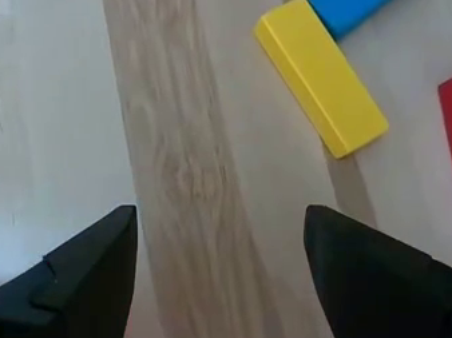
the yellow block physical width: 28 millimeters.
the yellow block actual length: 74 millimeters.
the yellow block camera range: 193 millimeters.
